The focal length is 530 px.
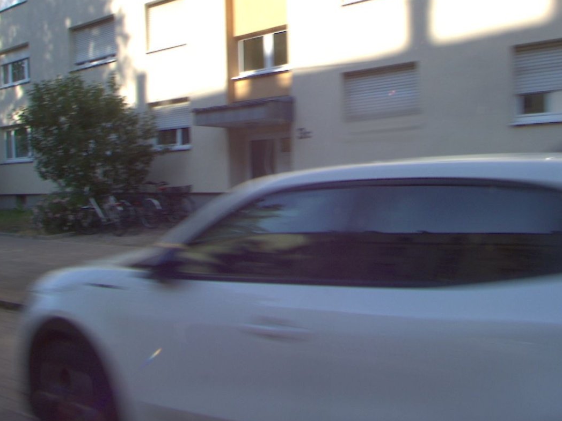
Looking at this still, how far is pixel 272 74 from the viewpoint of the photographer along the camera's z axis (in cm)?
1291

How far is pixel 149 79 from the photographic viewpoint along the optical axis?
15062 millimetres

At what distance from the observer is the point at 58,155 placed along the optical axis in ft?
46.8

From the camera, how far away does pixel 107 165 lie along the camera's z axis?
13.8 meters

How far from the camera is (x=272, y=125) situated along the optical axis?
13154 mm

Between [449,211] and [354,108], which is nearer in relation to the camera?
[449,211]

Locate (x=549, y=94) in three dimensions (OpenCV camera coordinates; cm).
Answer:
(497, -207, 969)

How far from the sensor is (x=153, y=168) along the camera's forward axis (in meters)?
15.2

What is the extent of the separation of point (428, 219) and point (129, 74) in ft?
49.8

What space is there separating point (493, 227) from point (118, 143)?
42.9 ft

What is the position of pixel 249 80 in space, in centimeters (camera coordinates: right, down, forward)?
(-80, -319, 1335)

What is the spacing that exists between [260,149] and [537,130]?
739 cm

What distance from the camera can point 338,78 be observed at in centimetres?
1145

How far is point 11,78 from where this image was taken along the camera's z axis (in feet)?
65.7

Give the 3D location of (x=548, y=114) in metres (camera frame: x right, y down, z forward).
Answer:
(4.75, -1.64, 9.28)

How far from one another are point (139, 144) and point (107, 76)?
3.95 meters

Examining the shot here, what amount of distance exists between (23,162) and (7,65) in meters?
4.06

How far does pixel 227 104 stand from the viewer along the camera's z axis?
1343 cm

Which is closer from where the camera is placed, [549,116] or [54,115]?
[549,116]

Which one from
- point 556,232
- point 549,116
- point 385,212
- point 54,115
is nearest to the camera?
point 556,232

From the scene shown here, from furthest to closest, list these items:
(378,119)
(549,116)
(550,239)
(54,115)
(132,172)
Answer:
(132,172)
(54,115)
(378,119)
(549,116)
(550,239)

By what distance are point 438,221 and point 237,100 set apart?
12258 millimetres

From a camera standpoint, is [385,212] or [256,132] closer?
[385,212]
